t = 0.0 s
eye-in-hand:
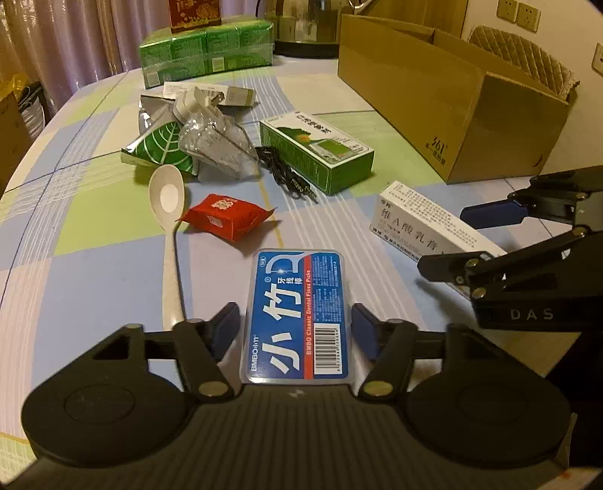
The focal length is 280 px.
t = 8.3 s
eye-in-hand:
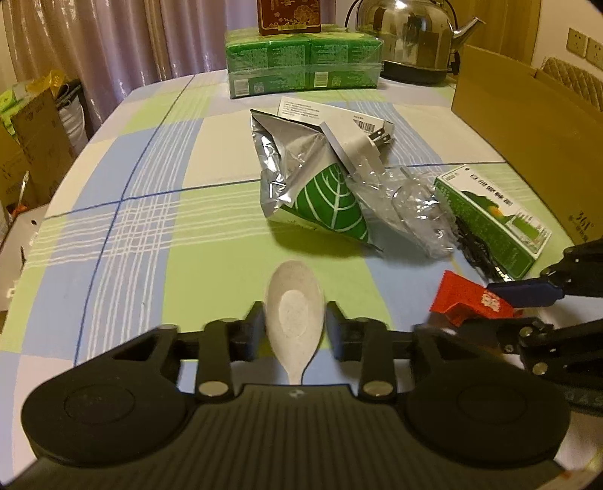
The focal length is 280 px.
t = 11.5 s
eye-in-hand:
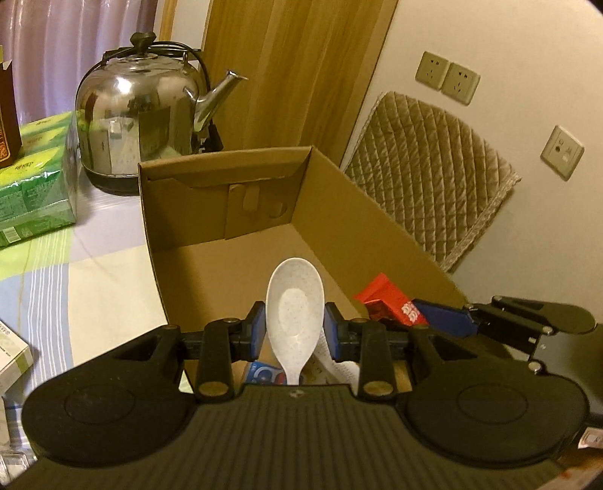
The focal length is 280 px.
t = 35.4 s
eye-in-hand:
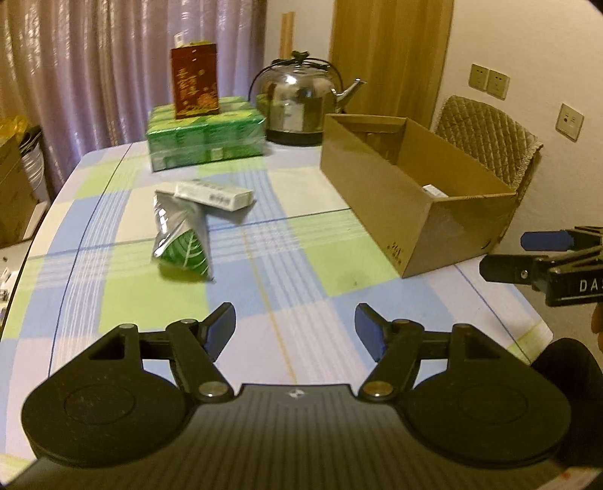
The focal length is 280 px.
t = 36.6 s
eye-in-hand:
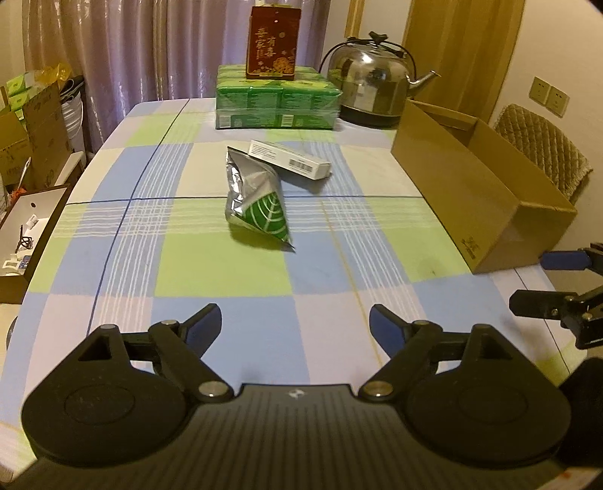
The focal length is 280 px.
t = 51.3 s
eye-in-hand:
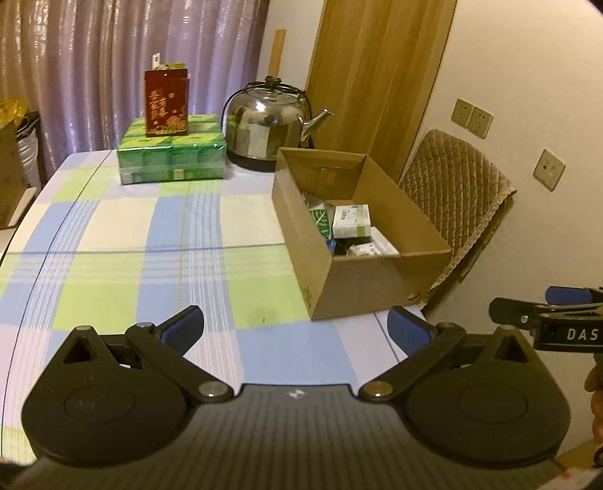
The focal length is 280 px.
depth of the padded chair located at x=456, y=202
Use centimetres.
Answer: 80.0
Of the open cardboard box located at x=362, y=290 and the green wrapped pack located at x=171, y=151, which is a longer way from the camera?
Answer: green wrapped pack
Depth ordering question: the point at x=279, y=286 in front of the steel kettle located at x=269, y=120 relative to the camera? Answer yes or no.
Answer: Yes.
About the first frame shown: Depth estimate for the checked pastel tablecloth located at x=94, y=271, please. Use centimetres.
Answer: 18.8
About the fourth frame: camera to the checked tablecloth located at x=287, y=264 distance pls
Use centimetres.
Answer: 38.7
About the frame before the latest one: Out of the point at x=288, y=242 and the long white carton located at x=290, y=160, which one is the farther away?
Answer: long white carton located at x=290, y=160
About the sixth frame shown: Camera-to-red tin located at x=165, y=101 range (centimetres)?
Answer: 54.4
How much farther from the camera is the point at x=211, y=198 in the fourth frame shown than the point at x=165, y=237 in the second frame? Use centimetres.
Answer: 21.1
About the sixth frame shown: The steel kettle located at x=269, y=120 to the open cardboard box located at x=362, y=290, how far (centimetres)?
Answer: 50.7
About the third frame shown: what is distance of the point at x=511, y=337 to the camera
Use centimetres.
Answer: 13.2
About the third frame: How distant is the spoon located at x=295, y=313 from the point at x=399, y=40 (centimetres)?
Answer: 79.7
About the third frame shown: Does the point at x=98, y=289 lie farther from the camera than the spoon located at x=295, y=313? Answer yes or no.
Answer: Yes.
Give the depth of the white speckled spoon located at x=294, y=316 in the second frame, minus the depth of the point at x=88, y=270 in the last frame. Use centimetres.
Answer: -23.3
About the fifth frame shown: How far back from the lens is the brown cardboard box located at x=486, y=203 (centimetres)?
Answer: 31.0
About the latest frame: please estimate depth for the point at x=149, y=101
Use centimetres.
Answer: 52.9
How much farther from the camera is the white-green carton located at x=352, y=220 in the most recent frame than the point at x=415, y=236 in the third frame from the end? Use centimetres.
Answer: 21.0
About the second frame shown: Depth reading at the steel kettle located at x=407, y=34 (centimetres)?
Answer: 42.3
